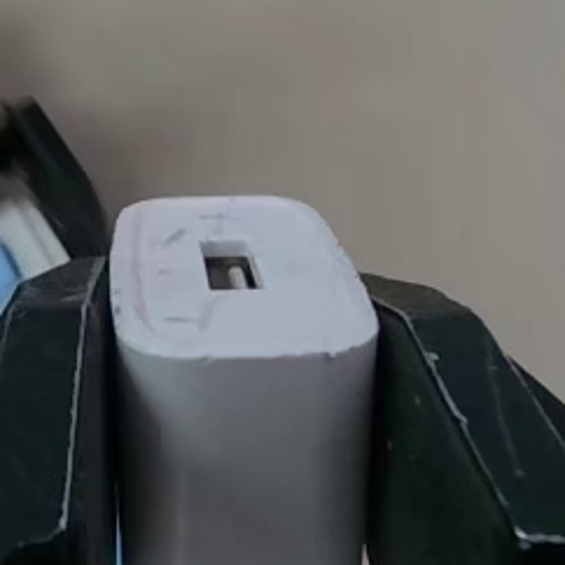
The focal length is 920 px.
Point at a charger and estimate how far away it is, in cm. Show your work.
Position in the image: (239, 346)
Edge pixels: (125, 466), (365, 463)
Span in the image = √((365 - 125)² + (466 - 463)²) = 240 px
True span ≈ 2.1 cm
Distance = focal length · true span / span in the image = 920 · 2.1 / 240 = 8.1 cm
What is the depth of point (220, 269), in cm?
8.9
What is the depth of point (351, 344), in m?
0.074
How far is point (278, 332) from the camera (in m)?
0.075
